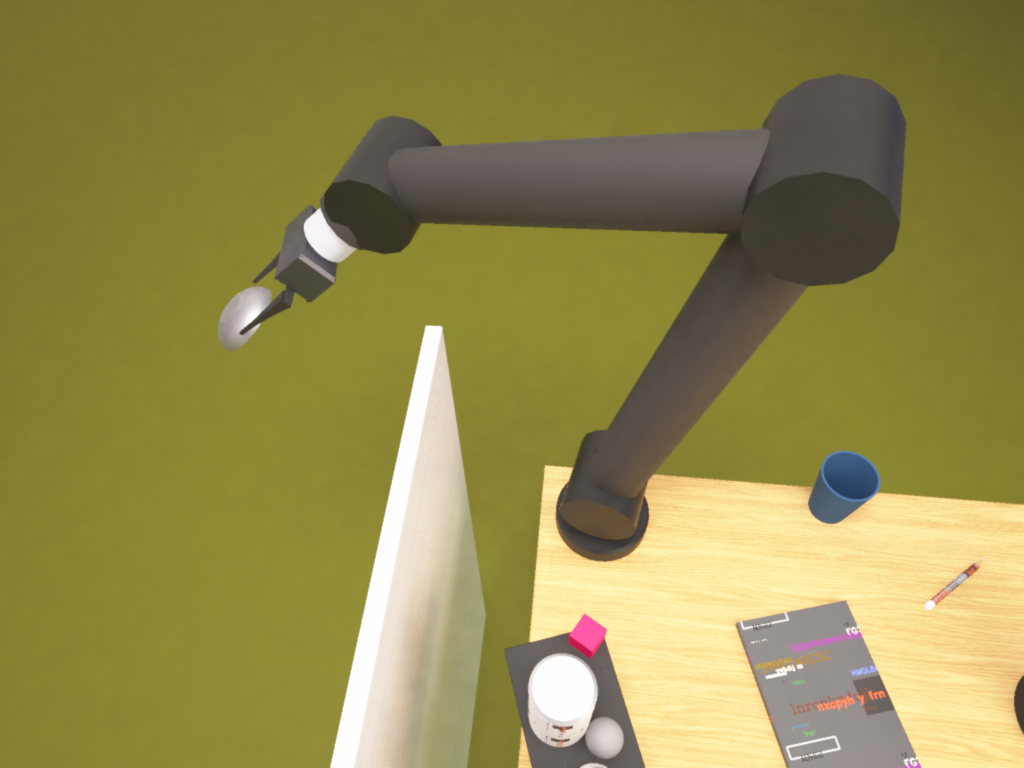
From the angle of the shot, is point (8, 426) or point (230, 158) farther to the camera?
point (230, 158)

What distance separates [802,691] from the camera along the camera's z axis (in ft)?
3.171

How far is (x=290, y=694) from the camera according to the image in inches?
69.39

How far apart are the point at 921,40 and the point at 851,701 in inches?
127.61

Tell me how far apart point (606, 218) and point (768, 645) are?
66.0 cm

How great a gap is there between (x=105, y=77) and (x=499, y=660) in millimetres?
2950

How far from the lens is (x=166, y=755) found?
5.555ft

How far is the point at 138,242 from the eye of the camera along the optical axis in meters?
2.627

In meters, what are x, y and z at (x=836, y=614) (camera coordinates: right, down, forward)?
(0.441, 0.313, 1.022)

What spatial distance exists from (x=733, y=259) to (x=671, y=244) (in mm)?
2036

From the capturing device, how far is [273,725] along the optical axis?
1.725 metres

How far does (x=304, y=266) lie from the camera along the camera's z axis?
2.801 feet

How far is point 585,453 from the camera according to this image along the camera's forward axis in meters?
1.017

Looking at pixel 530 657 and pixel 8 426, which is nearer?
pixel 530 657

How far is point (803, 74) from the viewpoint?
3.113 meters

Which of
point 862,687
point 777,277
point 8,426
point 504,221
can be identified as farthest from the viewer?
point 8,426

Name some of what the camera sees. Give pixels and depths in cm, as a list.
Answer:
- ball (604,737): 76.5 cm
- cup (845,481): 110.3 cm

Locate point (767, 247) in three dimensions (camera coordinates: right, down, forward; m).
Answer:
(0.185, -0.099, 0.544)
